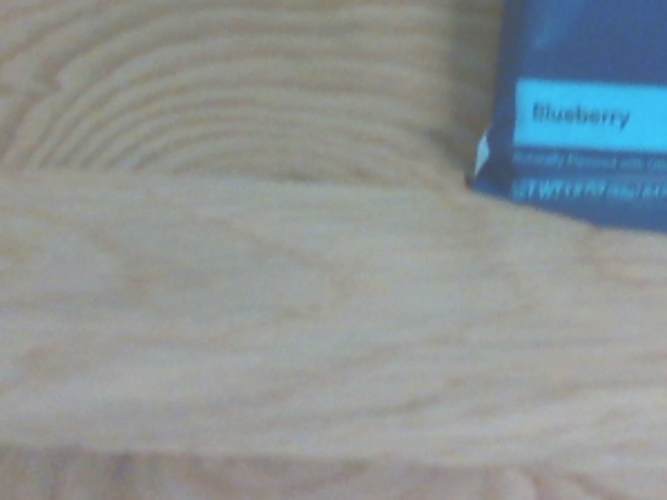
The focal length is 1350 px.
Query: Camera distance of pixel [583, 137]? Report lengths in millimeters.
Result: 242 millimeters
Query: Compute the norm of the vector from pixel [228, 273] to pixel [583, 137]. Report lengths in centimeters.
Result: 7.0 centimeters
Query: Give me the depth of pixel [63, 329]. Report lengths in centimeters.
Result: 25.1 centimeters
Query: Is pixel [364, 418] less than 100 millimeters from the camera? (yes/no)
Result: no
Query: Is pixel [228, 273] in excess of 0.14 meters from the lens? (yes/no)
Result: yes
